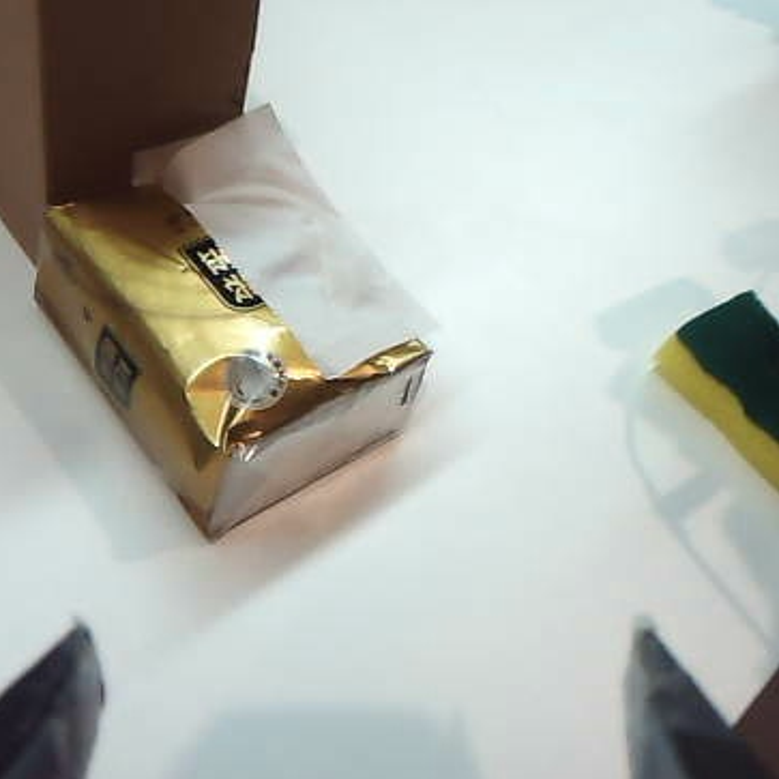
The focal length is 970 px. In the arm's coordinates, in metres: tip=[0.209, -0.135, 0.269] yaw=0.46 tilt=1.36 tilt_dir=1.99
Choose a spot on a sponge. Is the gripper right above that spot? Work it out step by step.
Sponge: at (775, 395)
Where the gripper would land: below the image
Error right in the image ~ 0.219 m
Error up in the image ~ 0.280 m
Image right, in the arm's axes = (cos(yaw), sin(yaw)) = (cos(0.46), sin(0.46)) = (0.896, 0.444)
Image up, in the arm's axes = (-sin(yaw), cos(yaw)) = (-0.444, 0.896)
Move = error right * image right + error up * image up = 0.219 * (0.896, 0.444) + 0.280 * (-0.444, 0.896) = (0.072, 0.348) m
New position = tip + move = (0.209, -0.135) + (0.072, 0.348) = (0.281, 0.213) m
Length of the move = sqrt(0.072**2 + 0.348**2) = 0.355 m
Lined up (within 0.02 m)? 0.355 >= 0.02, so no
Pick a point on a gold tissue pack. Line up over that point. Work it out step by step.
Gold tissue pack: at (230, 378)
Where the gripper would land: below the image
Error right in the image ~ -0.036 m
Error up in the image ~ 0.192 m
Image right, in the arm's axes = (cos(yaw), sin(yaw)) = (cos(0.46), sin(0.46)) = (0.896, 0.444)
Image up, in the arm's axes = (-sin(yaw), cos(yaw)) = (-0.444, 0.896)
Move = error right * image right + error up * image up = -0.036 * (0.896, 0.444) + 0.192 * (-0.444, 0.896) = (-0.118, 0.156) m
New position = tip + move = (0.209, -0.135) + (-0.118, 0.156) = (0.091, 0.021) m
Length of the move = sqrt((-0.118)**2 + 0.156**2) = 0.196 m
Lined up before the move (within 0.02 m)? 0.196 >= 0.02, so no
